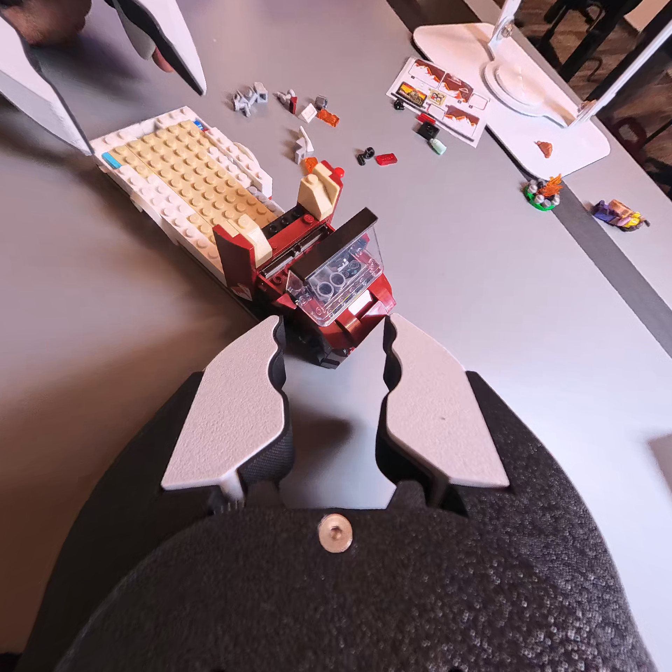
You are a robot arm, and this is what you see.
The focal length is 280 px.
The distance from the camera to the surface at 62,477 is 5 inches.
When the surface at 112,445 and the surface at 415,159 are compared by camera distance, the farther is the surface at 415,159.
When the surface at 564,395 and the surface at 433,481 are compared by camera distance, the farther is the surface at 564,395.
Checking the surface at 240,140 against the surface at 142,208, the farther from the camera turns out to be the surface at 240,140.
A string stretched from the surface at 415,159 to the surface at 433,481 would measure 10 inches.
